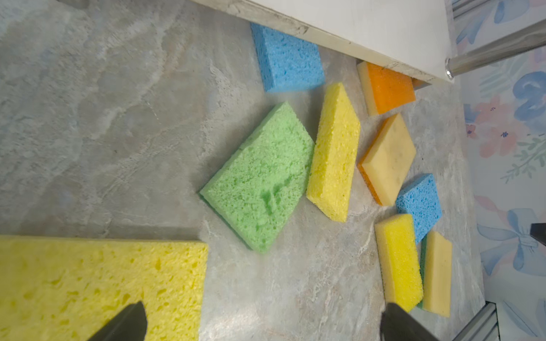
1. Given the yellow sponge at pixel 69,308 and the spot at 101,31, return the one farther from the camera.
the spot at 101,31
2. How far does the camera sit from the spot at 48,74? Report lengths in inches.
about 5.6 in
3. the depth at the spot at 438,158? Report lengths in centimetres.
about 50.2 cm
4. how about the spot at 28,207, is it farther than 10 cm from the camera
yep
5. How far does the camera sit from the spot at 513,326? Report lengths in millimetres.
about 609 mm
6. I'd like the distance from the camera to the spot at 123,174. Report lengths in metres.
about 0.161 m
